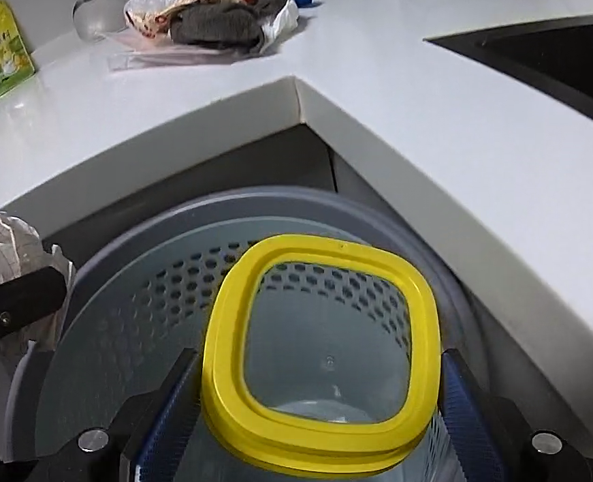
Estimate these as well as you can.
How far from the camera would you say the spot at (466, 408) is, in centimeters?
The depth is 8.6 cm.
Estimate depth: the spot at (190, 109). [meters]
The depth is 0.241 m.
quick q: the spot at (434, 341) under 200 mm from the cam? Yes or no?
Yes
